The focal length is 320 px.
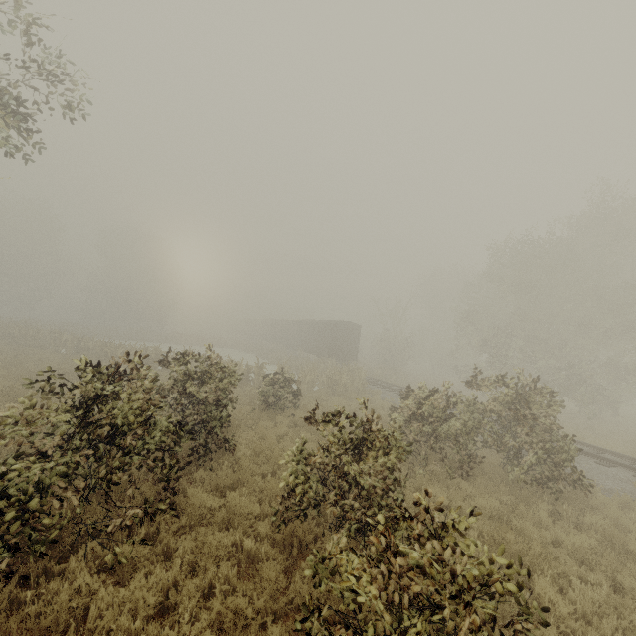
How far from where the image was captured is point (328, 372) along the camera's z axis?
23.2 m

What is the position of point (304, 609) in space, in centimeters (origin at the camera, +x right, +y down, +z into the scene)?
(-13, 288, 314)

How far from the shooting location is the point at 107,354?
21.5 meters

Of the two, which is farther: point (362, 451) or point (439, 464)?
point (439, 464)

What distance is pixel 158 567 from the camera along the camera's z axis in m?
4.76

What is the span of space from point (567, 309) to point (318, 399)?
66.0 feet

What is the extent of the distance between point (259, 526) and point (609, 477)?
38.7 feet

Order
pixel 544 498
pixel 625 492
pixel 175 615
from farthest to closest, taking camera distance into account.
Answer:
1. pixel 625 492
2. pixel 544 498
3. pixel 175 615

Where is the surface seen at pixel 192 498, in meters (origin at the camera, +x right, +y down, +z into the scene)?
(-2.37, 3.40, 5.99)

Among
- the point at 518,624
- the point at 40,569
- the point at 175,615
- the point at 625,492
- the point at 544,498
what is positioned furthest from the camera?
the point at 625,492

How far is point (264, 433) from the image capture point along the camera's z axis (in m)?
10.7

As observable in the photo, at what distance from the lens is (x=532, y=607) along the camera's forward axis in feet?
10.1

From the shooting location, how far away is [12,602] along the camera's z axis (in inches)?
161

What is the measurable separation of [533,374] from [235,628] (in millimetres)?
26986

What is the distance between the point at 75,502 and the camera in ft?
15.0

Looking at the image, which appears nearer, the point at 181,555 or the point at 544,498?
the point at 181,555

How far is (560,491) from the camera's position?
27.4 ft

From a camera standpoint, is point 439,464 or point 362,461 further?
point 439,464

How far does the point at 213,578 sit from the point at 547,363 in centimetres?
2351

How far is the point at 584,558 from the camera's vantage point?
639cm
